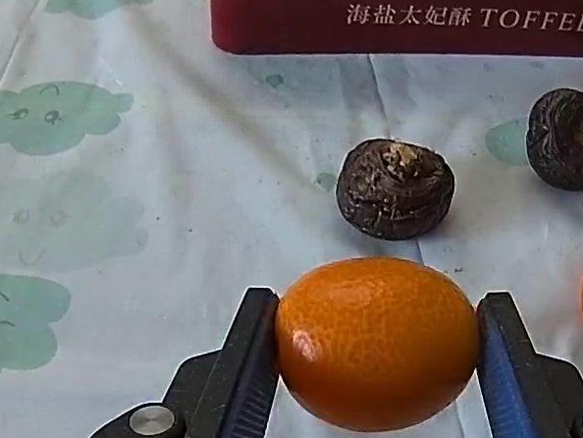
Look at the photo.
Which side of the dark wrinkled fruit at (392, 190) do I nudge, left or right, so it ends up closer to the middle of the image? Format: JSON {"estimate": "right"}
If a gradient fades the image to black at its bottom edge, which of the dark wrinkled fruit at (392, 190) or the orange at (375, 341) would be dimmed more? Format: JSON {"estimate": "the orange"}
For a time-of-flight sensor at the lens, would the dark wrinkled fruit at (392, 190) or the orange at (375, 341) return its echo earlier? Answer the dark wrinkled fruit at (392, 190) or the orange at (375, 341). Format: JSON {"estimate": "the orange"}
